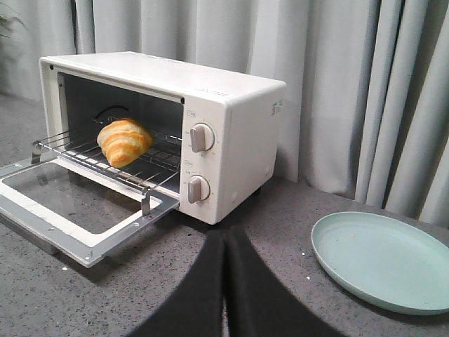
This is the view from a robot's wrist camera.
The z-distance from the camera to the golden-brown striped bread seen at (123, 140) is 20.6 in.
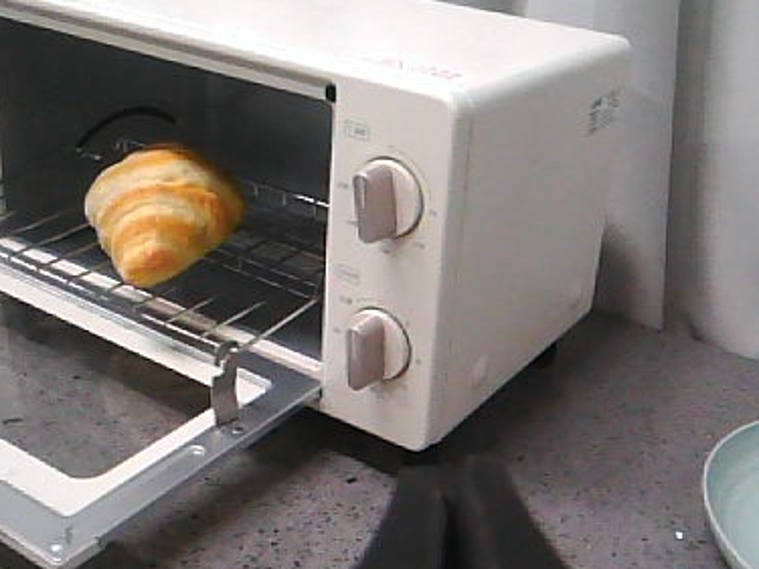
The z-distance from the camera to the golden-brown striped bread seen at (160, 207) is 20.6 in.
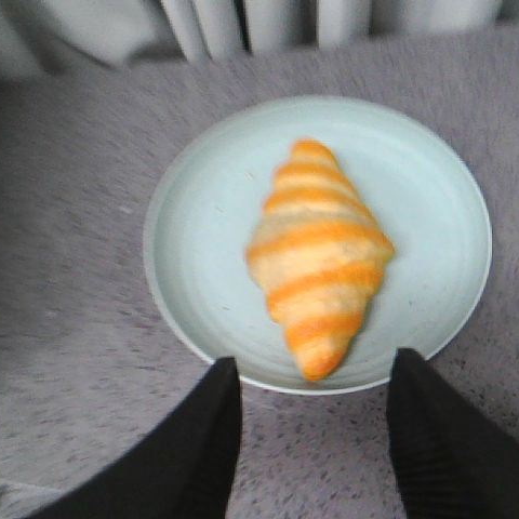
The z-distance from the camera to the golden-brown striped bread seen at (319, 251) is 11.4 in.
